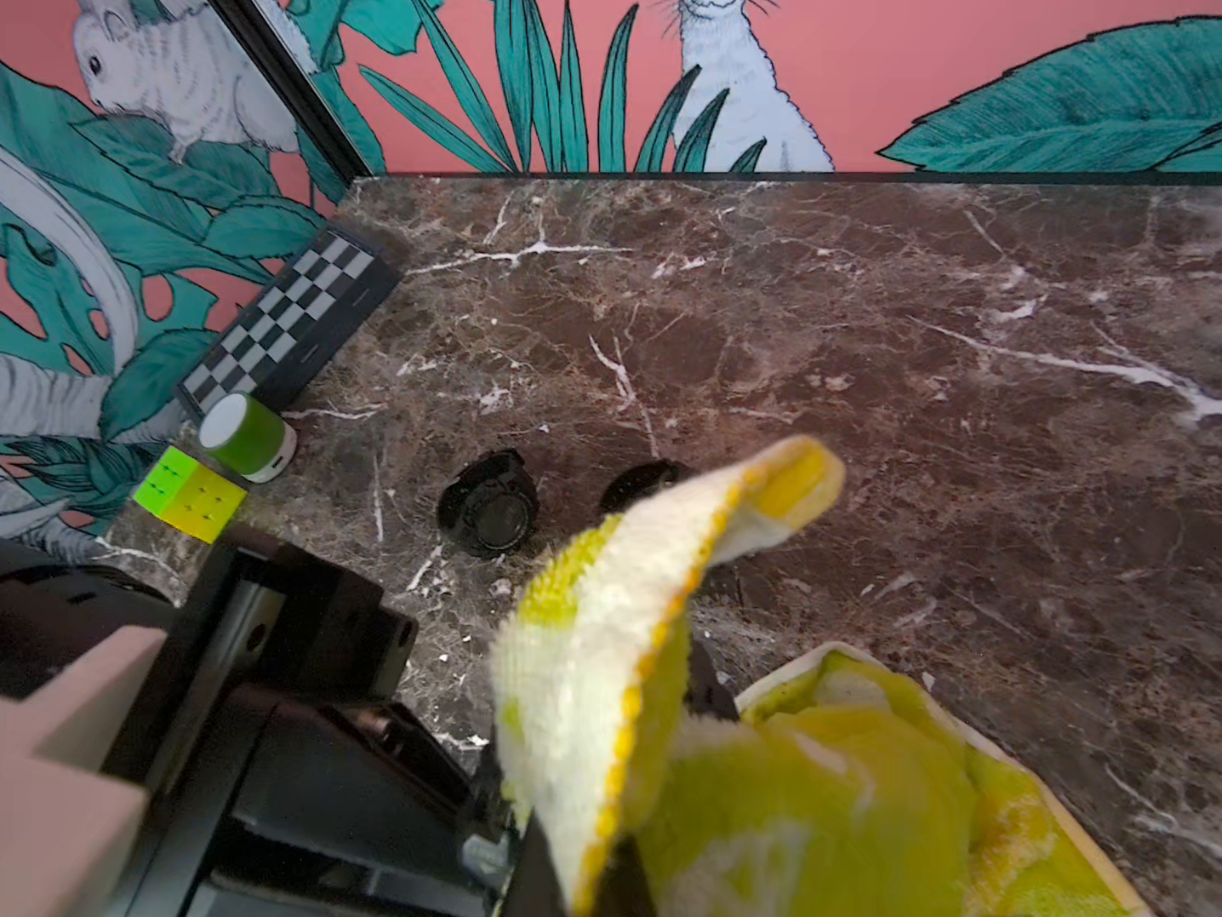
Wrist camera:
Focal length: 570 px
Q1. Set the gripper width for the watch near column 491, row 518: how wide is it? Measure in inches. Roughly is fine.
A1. 3 inches

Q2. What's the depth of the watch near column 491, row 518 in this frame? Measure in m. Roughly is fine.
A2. 0.38 metres

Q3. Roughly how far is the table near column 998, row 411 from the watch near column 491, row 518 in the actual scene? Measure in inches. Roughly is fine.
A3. 12 inches

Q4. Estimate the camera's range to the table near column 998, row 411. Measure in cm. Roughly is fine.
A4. 33 centimetres

